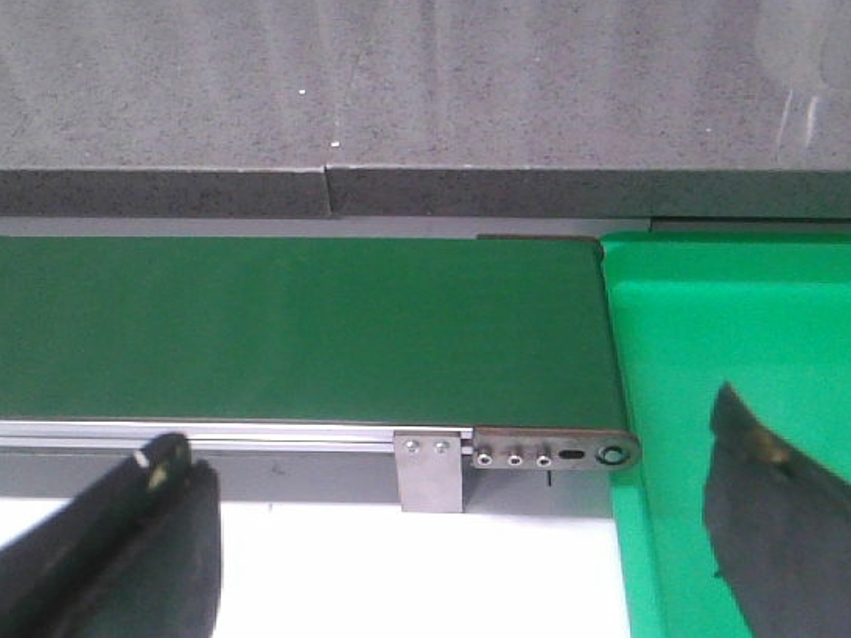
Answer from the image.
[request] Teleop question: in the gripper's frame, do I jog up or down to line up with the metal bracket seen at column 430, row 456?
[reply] down
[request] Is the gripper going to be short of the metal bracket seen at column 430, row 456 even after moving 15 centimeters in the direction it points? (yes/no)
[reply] Yes.
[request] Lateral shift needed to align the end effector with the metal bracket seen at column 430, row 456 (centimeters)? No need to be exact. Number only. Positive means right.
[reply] -1
